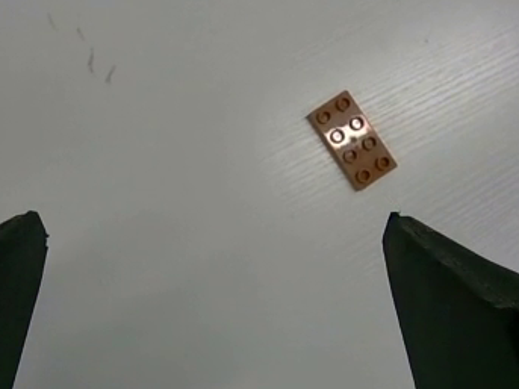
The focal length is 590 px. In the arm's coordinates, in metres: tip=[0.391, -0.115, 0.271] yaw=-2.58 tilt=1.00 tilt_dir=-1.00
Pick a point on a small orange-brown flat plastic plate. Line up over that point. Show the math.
Small orange-brown flat plastic plate: at (354, 140)
Spot straight below the gripper: (233, 231)
Gap right in the picture ~ 0.085 m
Gap up in the picture ~ 0.061 m
Picture right, in the arm's axes = (cos(yaw), sin(yaw)) = (cos(-2.58), sin(-2.58)) = (-0.846, -0.533)
Picture up, in the arm's axes = (-sin(yaw), cos(yaw)) = (0.533, -0.846)
Move = gap right * picture right + gap up * picture up = 0.085 * (-0.846, -0.533) + 0.061 * (0.533, -0.846) = (-0.039, -0.097) m
Goal = tip + move = (0.391, -0.115) + (-0.039, -0.097) = (0.352, -0.212) m
Length of the move = sqrt((-0.039)**2 + (-0.097)**2) = 0.105 m
Lined up before the move (within 0.02 m)? 0.105 >= 0.02, so no
